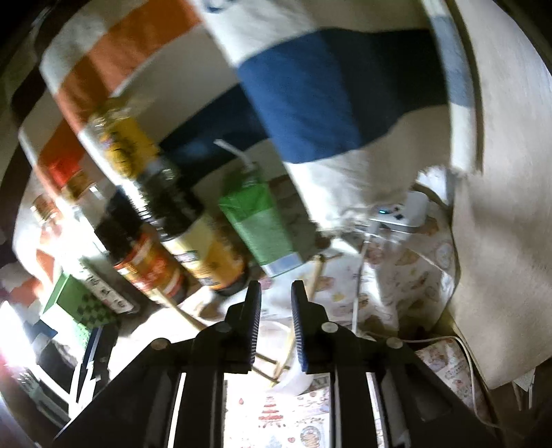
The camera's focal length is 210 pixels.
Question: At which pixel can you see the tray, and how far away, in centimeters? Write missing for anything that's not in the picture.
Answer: missing

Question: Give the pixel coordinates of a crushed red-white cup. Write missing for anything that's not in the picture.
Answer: missing

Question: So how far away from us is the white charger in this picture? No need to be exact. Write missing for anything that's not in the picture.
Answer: 19 cm

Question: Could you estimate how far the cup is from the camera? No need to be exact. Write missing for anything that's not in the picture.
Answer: 18 cm

